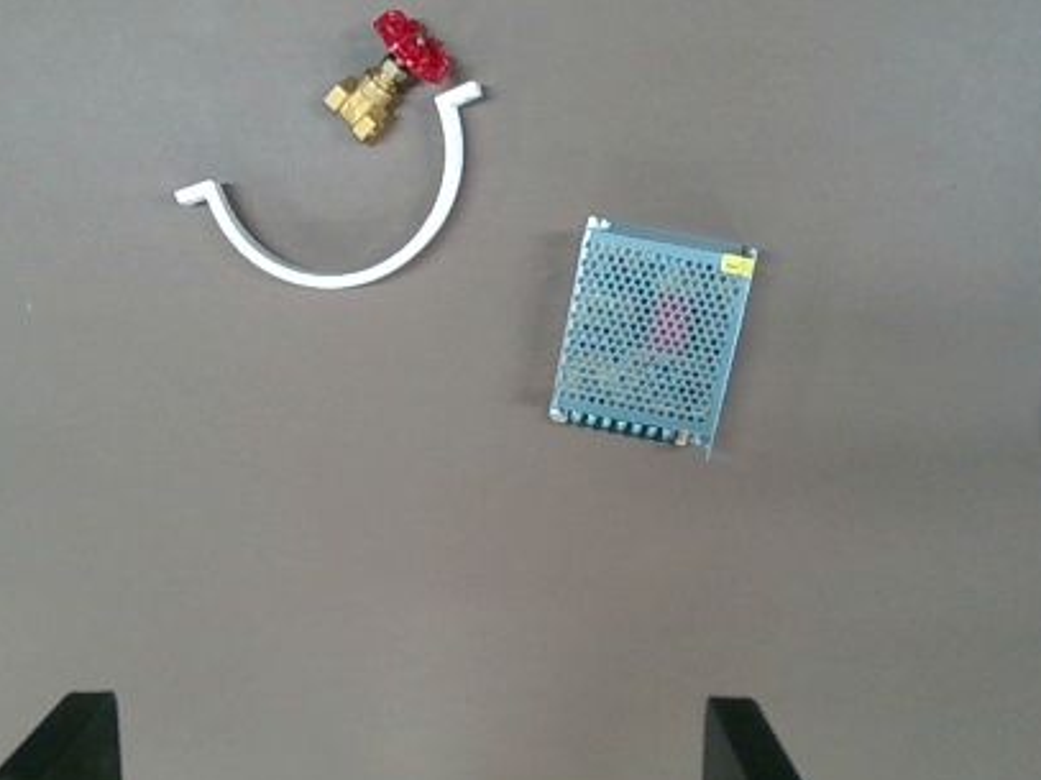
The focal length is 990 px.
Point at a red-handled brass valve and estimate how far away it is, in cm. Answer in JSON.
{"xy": [359, 98], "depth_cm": 58.9}
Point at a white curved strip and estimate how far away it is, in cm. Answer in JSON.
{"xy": [205, 193], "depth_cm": 61.0}
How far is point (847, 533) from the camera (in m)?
0.637
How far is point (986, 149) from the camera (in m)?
0.585
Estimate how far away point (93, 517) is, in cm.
68.2
